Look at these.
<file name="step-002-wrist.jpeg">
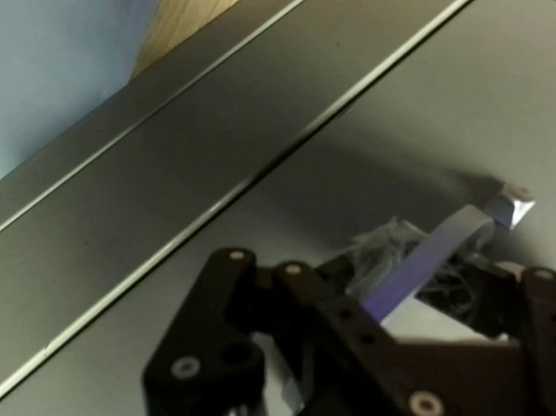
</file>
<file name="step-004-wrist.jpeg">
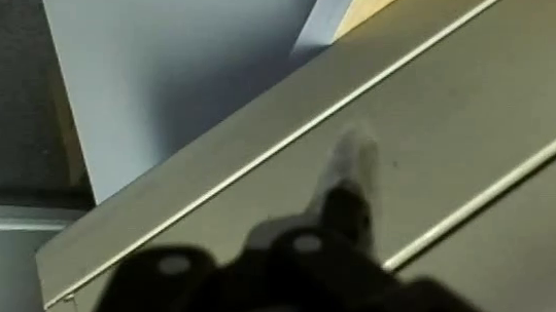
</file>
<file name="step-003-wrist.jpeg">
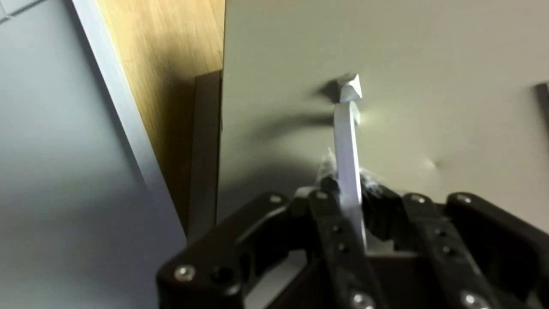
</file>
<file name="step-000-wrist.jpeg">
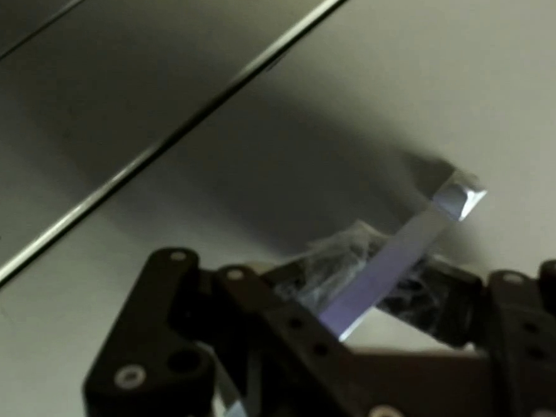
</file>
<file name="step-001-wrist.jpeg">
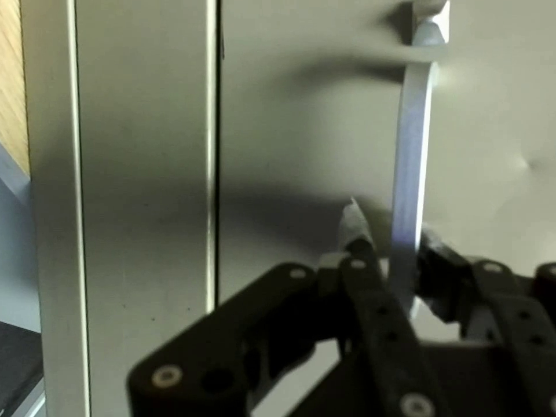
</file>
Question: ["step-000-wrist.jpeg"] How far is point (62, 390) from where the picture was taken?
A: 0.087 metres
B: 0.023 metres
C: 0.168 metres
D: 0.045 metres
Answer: C: 0.168 metres

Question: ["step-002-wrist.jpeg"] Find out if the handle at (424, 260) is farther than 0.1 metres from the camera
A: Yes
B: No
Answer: A: Yes

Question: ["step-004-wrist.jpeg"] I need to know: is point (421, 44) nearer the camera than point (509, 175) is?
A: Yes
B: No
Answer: B: No

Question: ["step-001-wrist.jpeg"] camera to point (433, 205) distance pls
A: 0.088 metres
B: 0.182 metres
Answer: B: 0.182 metres

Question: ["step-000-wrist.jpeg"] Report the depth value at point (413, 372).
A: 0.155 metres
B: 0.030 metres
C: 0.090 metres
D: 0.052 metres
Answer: C: 0.090 metres

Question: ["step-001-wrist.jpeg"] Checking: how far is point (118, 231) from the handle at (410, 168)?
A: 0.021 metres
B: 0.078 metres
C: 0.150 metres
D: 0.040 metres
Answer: C: 0.150 metres

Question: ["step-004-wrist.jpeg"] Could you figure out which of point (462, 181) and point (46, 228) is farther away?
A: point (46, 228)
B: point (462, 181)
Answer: A: point (46, 228)

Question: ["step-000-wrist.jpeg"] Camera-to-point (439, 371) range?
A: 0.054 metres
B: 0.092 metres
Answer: B: 0.092 metres

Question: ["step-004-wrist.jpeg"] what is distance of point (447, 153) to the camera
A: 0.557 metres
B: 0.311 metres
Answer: B: 0.311 metres

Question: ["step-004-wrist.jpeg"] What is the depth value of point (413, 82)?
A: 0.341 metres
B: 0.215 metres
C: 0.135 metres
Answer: A: 0.341 metres

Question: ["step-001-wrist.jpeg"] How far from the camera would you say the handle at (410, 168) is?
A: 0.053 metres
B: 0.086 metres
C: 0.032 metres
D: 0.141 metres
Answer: D: 0.141 metres

